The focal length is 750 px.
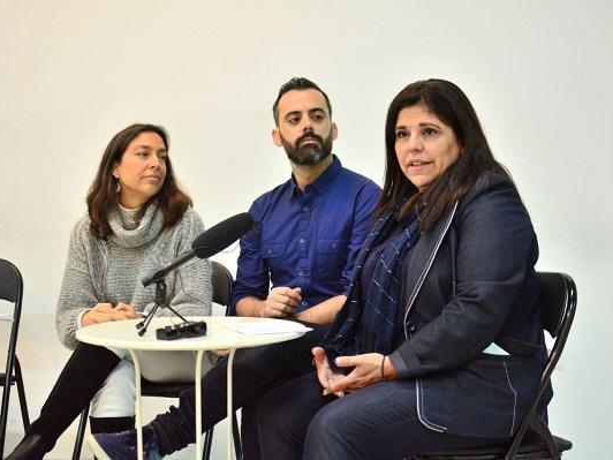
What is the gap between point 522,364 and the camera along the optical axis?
159 cm

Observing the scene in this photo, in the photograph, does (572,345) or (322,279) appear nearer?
(322,279)

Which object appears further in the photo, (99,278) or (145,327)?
(99,278)

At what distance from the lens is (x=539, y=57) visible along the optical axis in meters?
2.99

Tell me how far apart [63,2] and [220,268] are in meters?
1.41

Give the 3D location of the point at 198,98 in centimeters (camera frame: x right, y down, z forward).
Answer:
(-46, -56, 319)

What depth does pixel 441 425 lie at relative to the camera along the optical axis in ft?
5.01

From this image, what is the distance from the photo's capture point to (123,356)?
7.44 ft

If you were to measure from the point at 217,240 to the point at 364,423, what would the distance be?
53cm

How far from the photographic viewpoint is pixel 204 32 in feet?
10.4

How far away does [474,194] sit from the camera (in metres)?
1.65

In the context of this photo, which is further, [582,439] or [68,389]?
[582,439]

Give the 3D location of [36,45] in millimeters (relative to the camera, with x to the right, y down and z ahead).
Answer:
(-1170, -799, 3238)

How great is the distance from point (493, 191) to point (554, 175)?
4.81 ft

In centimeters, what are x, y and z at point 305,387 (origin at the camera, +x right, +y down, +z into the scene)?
(0, 40, 188)

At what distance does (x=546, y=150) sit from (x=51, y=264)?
2131 millimetres

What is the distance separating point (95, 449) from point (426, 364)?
85 cm

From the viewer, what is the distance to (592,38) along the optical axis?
2.96m

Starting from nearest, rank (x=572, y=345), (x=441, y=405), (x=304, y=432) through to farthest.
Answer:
(x=441, y=405) → (x=304, y=432) → (x=572, y=345)

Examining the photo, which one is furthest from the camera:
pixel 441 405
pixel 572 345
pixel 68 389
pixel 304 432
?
pixel 572 345

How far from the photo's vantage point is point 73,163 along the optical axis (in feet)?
10.6

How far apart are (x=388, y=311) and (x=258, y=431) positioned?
19.9 inches

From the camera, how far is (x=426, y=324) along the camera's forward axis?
167 centimetres
